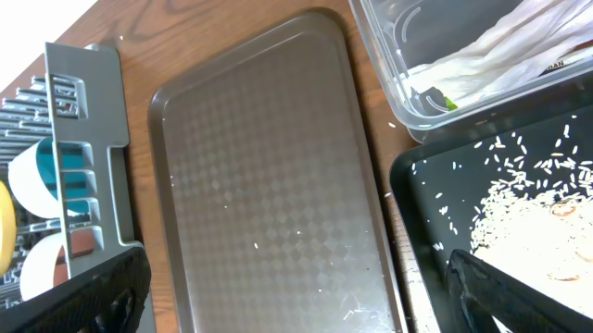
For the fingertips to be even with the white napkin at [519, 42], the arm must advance 151 mm.
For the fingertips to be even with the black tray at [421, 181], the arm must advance 166 mm.
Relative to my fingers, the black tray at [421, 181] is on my right.
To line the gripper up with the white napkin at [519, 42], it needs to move 154 mm right.
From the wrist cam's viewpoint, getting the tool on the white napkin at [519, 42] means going up.
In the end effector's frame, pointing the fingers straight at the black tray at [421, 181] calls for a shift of 112 mm right and 53 mm down.
